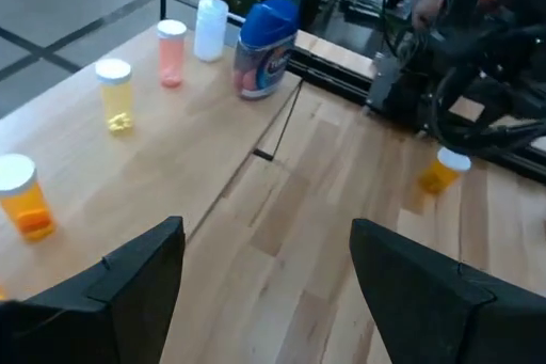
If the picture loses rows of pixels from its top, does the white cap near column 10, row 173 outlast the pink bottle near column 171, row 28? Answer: yes
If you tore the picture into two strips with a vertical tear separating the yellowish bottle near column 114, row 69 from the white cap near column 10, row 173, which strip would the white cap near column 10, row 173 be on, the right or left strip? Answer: left
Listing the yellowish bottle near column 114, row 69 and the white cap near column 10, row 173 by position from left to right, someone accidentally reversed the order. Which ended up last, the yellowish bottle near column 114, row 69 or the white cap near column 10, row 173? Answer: the white cap
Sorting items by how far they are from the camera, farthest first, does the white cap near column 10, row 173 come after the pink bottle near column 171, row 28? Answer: yes
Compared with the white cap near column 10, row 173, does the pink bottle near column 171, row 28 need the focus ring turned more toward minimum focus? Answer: no
